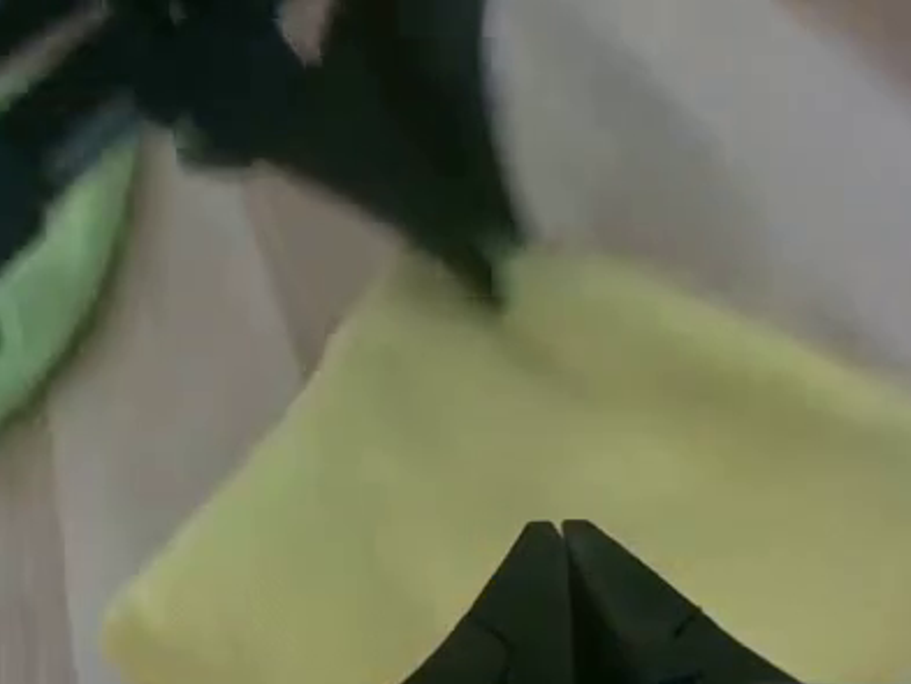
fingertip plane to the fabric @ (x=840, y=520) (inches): 1.5
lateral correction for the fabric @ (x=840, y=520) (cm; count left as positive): -6.3
